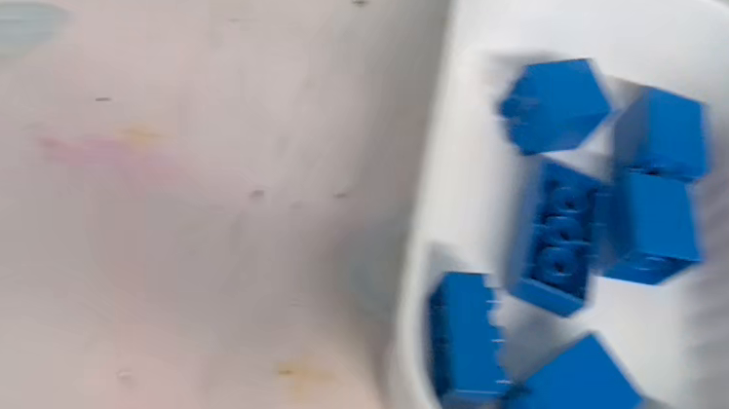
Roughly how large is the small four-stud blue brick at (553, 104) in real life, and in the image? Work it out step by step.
Physical size ≈ 4.3 cm
Opposite edges: (538, 63), (570, 149)
Apparent size = √((570 - 538)² + (149 - 63)²) = 92 px
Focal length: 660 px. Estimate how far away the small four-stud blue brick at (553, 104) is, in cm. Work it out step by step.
Depth = focal length · physical size / apparent size = 660 · 4.3 / 92 = 30.8 cm
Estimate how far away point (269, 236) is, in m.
0.309
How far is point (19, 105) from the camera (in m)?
0.322
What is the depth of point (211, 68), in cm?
34.5
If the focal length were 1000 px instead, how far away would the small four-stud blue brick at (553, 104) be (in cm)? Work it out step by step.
Depth = focal length · physical size / apparent size = 1000 · 4.3 / 92 = 46.7 cm
